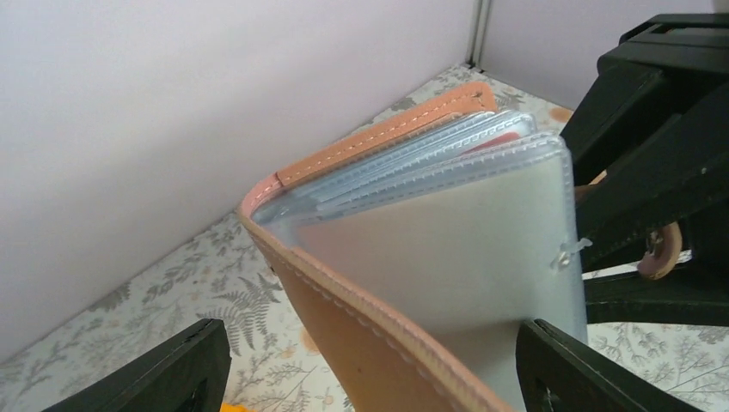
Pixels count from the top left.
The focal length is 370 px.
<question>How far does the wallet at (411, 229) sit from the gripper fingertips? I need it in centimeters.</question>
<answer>3.2 cm</answer>
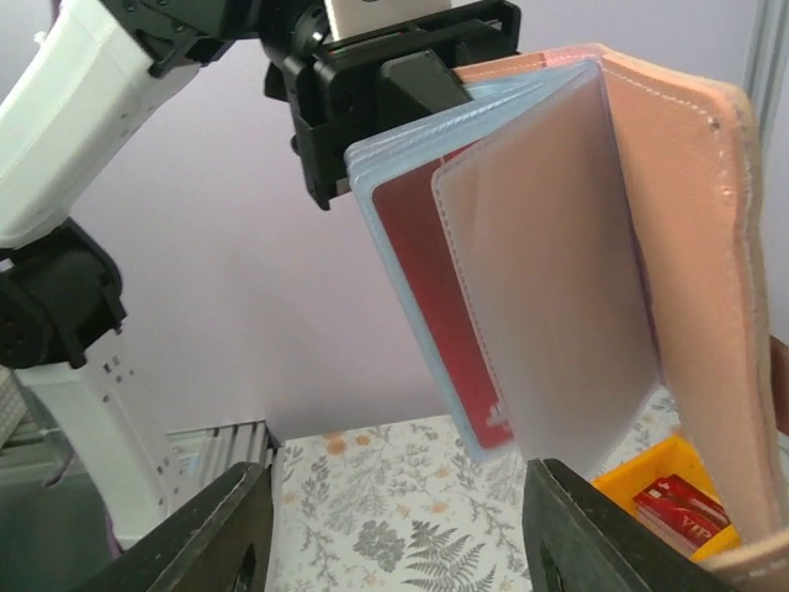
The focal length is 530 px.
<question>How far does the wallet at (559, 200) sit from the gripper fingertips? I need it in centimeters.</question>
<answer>7.8 cm</answer>
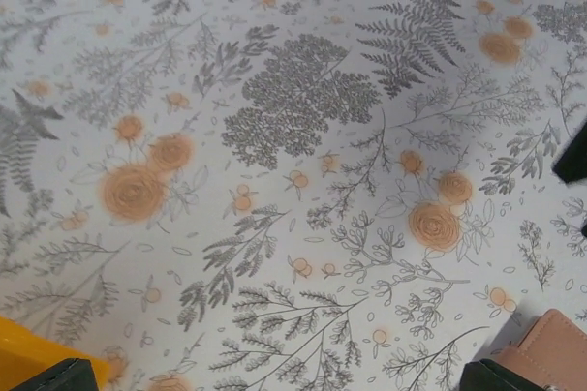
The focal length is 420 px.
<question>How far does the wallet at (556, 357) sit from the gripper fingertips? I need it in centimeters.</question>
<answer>24.4 cm</answer>
